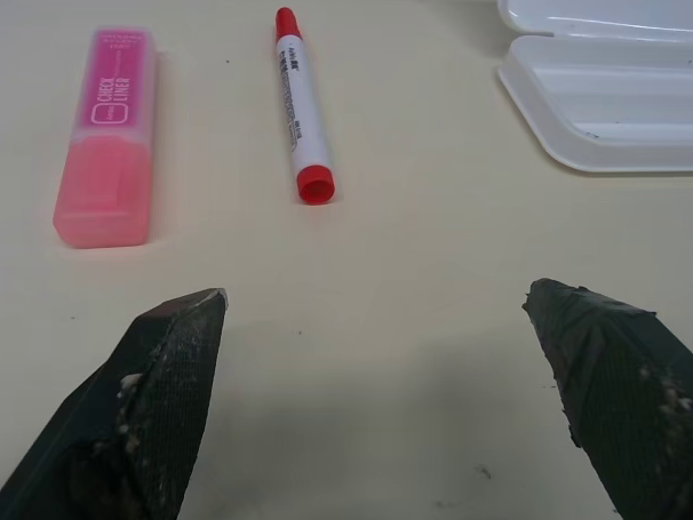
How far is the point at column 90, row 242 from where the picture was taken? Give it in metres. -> About 0.143 m.
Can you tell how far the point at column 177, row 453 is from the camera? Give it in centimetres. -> Estimated at 7.2 cm.
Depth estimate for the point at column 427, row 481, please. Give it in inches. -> 4.4 in.
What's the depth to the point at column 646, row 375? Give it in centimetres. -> I'd estimate 6.5 cm.
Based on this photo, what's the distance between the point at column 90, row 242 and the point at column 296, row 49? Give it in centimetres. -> ~12.9 cm
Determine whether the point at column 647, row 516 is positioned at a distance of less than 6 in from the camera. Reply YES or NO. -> YES.
